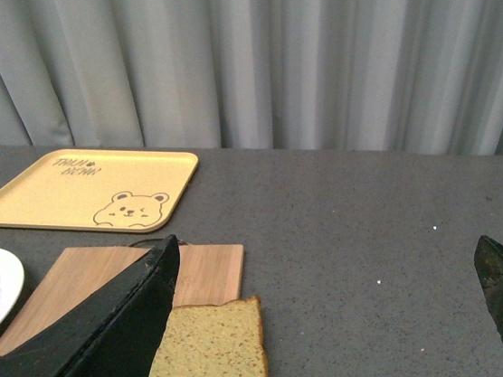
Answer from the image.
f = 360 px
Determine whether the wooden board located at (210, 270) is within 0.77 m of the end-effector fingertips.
Yes

